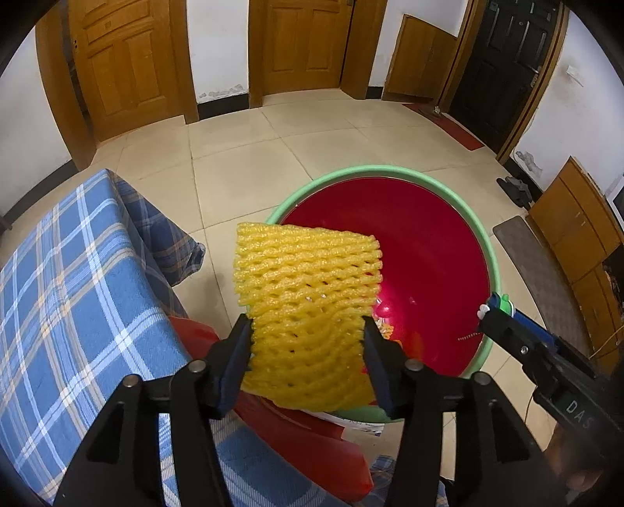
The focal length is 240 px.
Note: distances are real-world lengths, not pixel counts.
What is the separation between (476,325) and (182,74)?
1.665 meters

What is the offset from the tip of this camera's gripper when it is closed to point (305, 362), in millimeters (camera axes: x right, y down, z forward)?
(-1, 13, -29)

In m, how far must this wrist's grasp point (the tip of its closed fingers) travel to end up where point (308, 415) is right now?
0.304

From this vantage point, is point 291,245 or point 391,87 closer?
point 291,245

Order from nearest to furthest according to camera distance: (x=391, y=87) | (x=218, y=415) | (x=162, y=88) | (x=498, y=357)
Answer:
(x=218, y=415)
(x=498, y=357)
(x=162, y=88)
(x=391, y=87)

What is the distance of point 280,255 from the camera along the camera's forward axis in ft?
0.379

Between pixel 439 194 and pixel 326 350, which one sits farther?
pixel 439 194

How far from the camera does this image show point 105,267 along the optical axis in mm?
145

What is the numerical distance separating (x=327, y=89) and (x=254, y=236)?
2.157m

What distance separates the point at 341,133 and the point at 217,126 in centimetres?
75.9

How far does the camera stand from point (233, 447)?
0.097 meters

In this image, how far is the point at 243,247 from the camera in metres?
0.118

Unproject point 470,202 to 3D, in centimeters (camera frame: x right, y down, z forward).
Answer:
(89.5, -30.6, 109.0)

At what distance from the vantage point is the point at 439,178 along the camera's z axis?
1.169m

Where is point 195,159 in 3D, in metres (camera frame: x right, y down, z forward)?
(-0.584, -0.507, 1.061)

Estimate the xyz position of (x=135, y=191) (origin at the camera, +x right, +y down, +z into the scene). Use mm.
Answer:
(-267, -103, 288)

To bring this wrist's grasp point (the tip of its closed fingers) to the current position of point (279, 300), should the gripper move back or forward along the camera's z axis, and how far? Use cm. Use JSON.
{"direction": "back", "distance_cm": 2.4}

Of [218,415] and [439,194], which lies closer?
[218,415]

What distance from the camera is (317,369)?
0.101m

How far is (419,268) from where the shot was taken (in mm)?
319

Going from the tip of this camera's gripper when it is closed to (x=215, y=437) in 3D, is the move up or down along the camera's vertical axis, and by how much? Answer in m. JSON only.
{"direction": "down", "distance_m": 0.066}

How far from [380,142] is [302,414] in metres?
1.409

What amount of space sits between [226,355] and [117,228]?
0.179 metres

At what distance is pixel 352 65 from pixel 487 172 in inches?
53.82

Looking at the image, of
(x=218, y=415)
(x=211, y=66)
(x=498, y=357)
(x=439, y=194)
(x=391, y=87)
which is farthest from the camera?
(x=391, y=87)

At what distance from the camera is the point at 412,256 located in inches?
12.62

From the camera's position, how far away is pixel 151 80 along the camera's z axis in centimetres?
101.1
